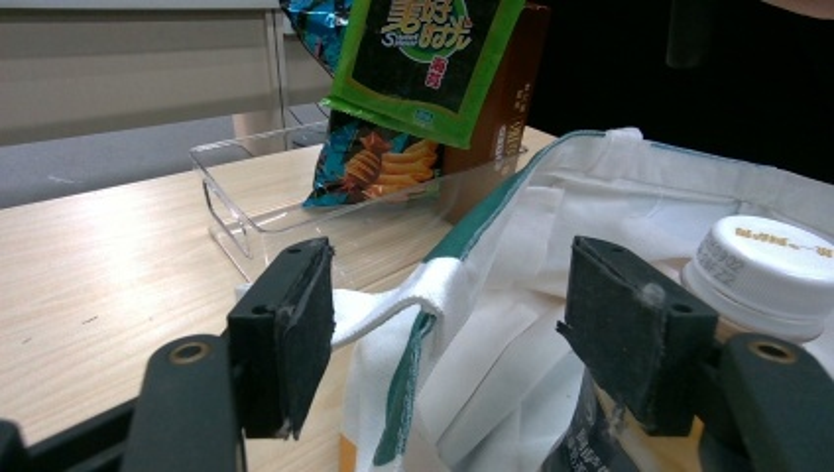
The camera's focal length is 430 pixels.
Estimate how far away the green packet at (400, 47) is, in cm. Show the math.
Real size: about 11.0 cm
Edges: (347, 32), (492, 75)
Size in pixels = sqrt((492 - 347)^2 + (75 - 32)^2) = 151 px
Distance from the camera = focal length * real size / size in pixels = 430 * 11.0 / 151 = 31.3 cm
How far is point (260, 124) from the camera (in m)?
1.703
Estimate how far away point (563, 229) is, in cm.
26.7
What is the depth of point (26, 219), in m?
0.377
